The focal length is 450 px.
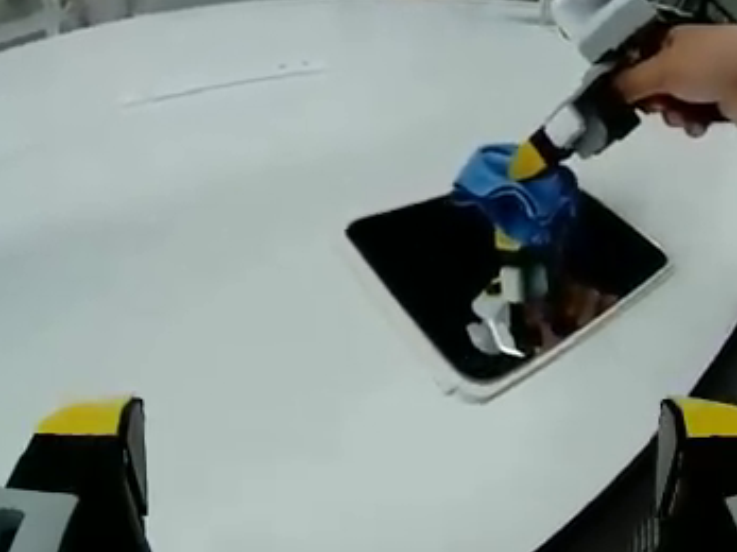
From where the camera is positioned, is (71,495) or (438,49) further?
(438,49)

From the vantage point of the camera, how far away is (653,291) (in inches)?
11.93

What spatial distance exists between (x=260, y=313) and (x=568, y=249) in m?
0.233

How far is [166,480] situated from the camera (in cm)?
19.3

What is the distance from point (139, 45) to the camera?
731 mm

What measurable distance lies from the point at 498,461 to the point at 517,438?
0.018m

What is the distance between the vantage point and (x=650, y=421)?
222 millimetres

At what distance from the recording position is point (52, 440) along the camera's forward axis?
7.7cm

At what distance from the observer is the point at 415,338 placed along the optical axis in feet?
0.877

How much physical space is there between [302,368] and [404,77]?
0.497 m

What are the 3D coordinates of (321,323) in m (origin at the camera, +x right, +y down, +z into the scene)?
(-0.029, 0.029, 0.275)

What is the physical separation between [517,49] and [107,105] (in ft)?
2.469

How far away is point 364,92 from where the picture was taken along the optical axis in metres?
0.552

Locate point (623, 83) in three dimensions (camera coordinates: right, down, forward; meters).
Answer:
(0.172, -0.126, 0.249)

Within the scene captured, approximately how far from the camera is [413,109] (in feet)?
1.696

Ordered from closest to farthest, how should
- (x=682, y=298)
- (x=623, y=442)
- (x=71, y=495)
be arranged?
(x=71, y=495)
(x=623, y=442)
(x=682, y=298)

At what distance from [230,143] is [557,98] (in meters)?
0.473

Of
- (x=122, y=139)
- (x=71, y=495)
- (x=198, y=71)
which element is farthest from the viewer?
(x=198, y=71)

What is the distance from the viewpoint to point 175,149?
42.2 centimetres

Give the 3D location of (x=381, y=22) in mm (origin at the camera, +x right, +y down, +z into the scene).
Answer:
(22, -554, 878)

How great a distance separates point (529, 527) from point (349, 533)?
8.5cm

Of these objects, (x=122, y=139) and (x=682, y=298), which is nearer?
(x=682, y=298)

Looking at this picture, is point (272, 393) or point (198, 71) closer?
point (272, 393)
